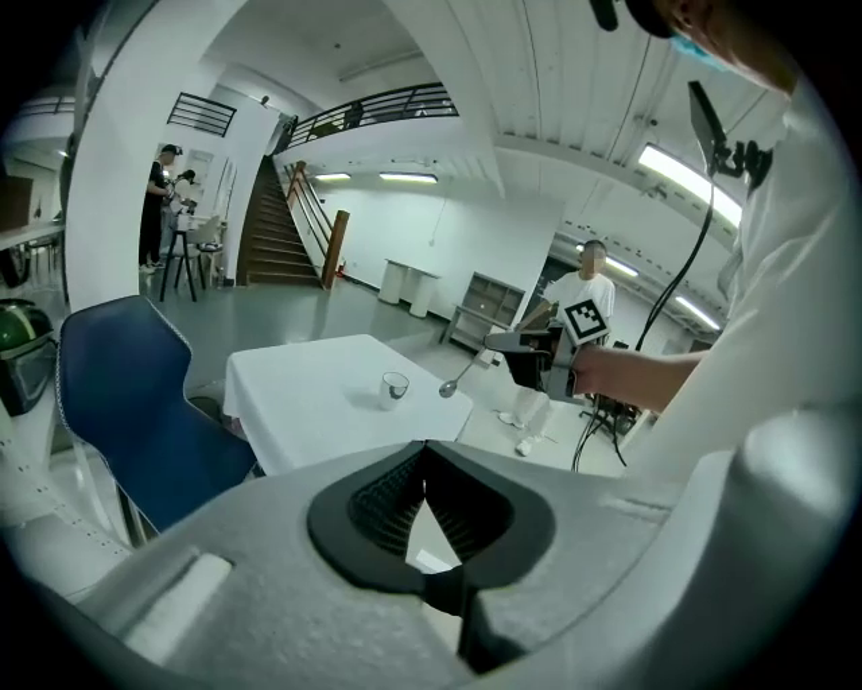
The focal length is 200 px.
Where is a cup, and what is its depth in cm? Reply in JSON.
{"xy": [393, 384], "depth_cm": 57.0}
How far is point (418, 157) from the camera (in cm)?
262.0
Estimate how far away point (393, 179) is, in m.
3.458
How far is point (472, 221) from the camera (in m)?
3.113
